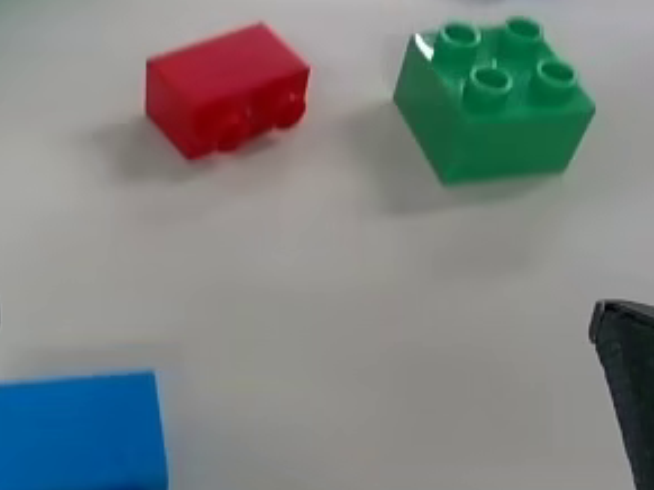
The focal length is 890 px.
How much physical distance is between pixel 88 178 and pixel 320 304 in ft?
0.19

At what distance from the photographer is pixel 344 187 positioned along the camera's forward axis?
19.2cm

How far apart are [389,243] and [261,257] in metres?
0.03

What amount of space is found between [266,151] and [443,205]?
1.59 inches

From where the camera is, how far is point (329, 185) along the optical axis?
0.19 meters

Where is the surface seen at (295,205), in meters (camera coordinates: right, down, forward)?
(-0.007, -0.008, 0.186)

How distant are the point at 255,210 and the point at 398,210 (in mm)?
30

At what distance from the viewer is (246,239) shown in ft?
0.58

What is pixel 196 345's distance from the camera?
6.16 inches

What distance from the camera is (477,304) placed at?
0.17 metres

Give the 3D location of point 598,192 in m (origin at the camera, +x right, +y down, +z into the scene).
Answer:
(0.059, -0.011, 0.200)

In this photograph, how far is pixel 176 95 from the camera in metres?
0.19

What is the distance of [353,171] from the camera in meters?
0.20

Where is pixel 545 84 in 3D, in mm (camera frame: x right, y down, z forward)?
(46, -34, 194)

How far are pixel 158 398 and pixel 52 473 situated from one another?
0.064 ft

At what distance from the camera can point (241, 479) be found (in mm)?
138

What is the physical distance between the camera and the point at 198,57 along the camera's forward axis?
197mm

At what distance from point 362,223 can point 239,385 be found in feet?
0.16
